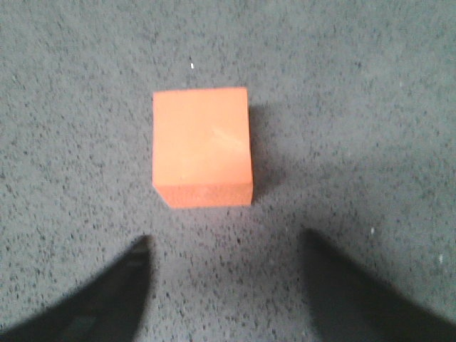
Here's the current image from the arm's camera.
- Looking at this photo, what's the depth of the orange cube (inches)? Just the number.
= 8.1
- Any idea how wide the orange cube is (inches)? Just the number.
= 2.3
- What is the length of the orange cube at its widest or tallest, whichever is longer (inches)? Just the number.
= 3.2
